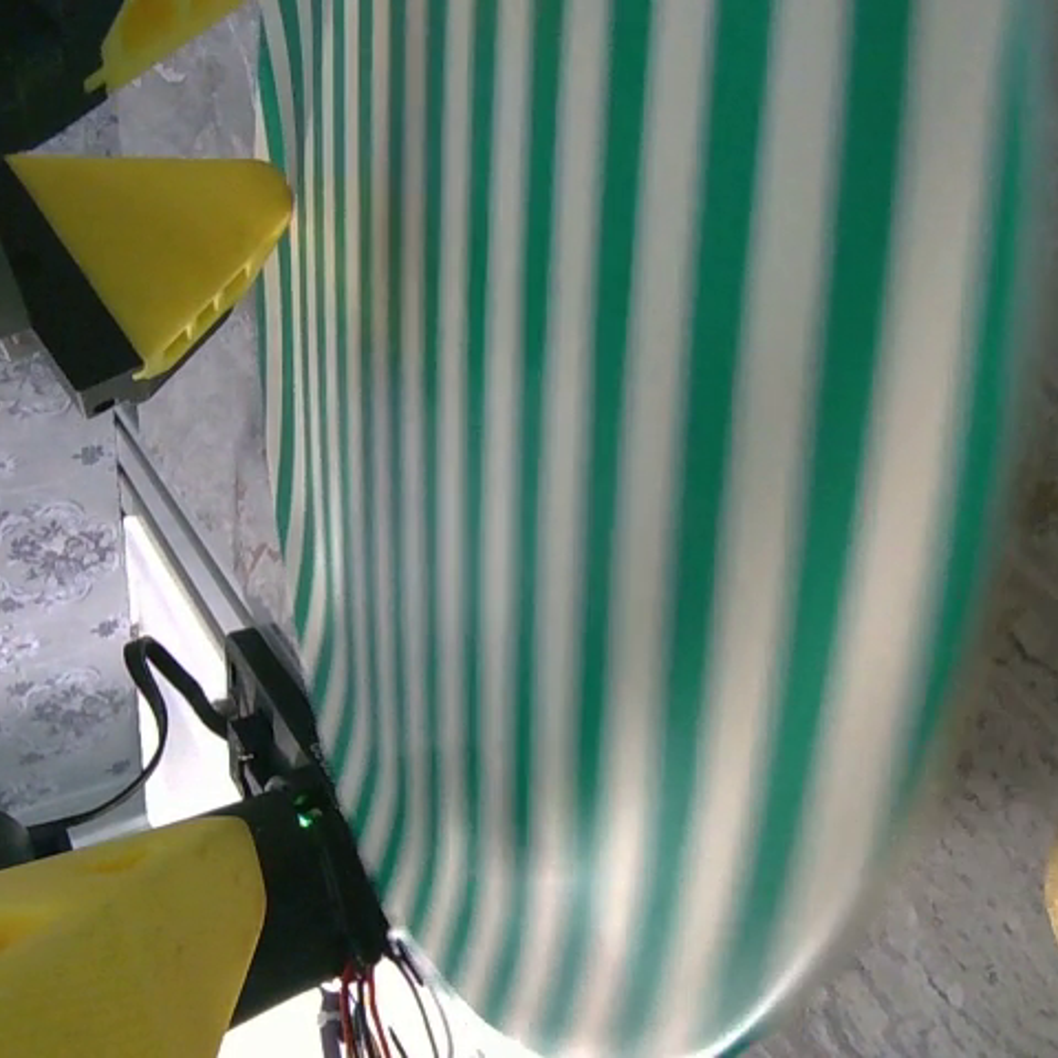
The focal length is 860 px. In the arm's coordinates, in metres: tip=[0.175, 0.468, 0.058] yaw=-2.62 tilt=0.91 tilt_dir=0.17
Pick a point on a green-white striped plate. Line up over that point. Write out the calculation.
Green-white striped plate: pixel (640, 318)
Spot straight below the gripper: (848, 766)
Gap right in the picture ≈ -0.038 m
Gap up in the picture ≈ 0.061 m
Picture right, in the arm's axes = (cos(yaw), sin(yaw)) = (cos(-2.62), sin(-2.62)) = (-0.867, -0.498)
Picture up, in the arm's axes = (-sin(yaw), cos(yaw)) = (0.498, -0.867)
Move = gap right · picture right + gap up · picture up = -0.038 · (-0.867, -0.498) + 0.061 · (0.498, -0.867) = (0.063, -0.034) m
Target = tip + move = (0.175, 0.468) + (0.063, -0.034) = (0.238, 0.434) m
Distance to move = √(0.063² + (-0.034)²) = 0.072 m
Lined up already (within 0.02 m)? 0.072 ≥ 0.02, so no
